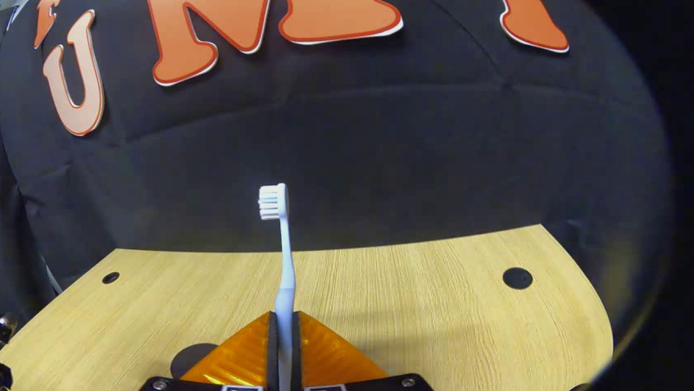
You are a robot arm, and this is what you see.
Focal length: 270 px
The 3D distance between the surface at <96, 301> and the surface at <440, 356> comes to 660 mm.
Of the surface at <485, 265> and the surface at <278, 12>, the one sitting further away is the surface at <485, 265>.
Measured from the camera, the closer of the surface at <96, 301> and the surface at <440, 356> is the surface at <440, 356>.
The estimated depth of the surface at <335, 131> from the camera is 354 mm.
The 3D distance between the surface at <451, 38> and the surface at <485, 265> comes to 383 mm.
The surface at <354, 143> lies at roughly 364 mm from the camera.
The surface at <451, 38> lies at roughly 265 mm from the camera.
